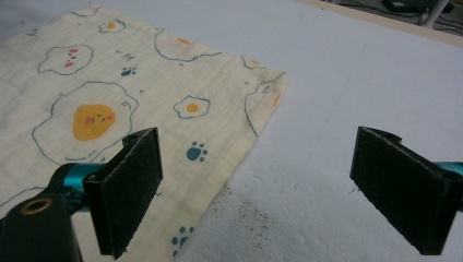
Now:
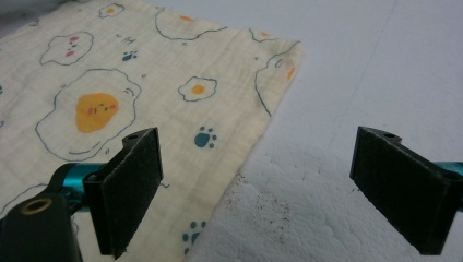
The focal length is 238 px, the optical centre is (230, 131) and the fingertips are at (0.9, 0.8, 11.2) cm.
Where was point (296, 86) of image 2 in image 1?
[280, 112]
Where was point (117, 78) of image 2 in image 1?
[115, 91]
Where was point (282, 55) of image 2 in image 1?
[269, 83]
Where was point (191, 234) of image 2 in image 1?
[180, 238]
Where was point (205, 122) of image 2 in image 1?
[197, 138]
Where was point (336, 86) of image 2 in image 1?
[314, 113]
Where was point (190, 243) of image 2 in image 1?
[179, 246]
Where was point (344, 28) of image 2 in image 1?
[323, 63]
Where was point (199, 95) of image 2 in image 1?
[193, 113]
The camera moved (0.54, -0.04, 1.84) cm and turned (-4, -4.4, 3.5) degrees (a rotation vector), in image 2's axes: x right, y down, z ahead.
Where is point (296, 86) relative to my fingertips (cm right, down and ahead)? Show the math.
In image 1: (280, 112)
Lens distortion: small
Corrected for the turn = (280, 112) rotated by (4, 4.4, -3.5) degrees = (298, 91)
Parallax in y = 91 - 86 = 5 px, too small to triangulate
Depth by eye ≈ 17.4 cm
Right of the camera = (x - centre x) × depth / focal length = (296 - 230) × 17.4 / 238 = 4.8 cm
Down from the camera = (y - centre y) × depth / focal length = (86 - 131) × 17.4 / 238 = -3.3 cm
From the fingertips = (right, down, depth) - fingertips = (4.8, -3.3, 17.4) - (0.9, 0.8, 11.2) = (3.9, -4.1, 6.2) cm
Between the fingers? no
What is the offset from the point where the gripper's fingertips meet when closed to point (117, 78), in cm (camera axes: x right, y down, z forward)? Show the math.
In image 1: (115, 91)
Lens distortion: small
Corrected for the turn = (115, 91) rotated by (4, 4.4, -3.5) degrees = (133, 82)
Parallax in x = 133 - 117 = 16 px
Pixels from centre = 133 - 230 = -97 px
Depth = (focal length × move right - pixels from centre × move ahead) / parallax = (238 × 0.54 - (-97) × 1.84) / 16 = (128.52 - (-178.48)) / 16 = 307 / 16 = 19.2 cm
Right of the camera ≈ -9.2 cm
Down from the camera ≈ -4.4 cm
From the fingertips = (right, down, depth) - fingertips = (-9.2, -4.4, 19.2) - (0.9, 0.8, 11.2) = (-10.1, -5.2, 8.0) cm
Between the fingers? no
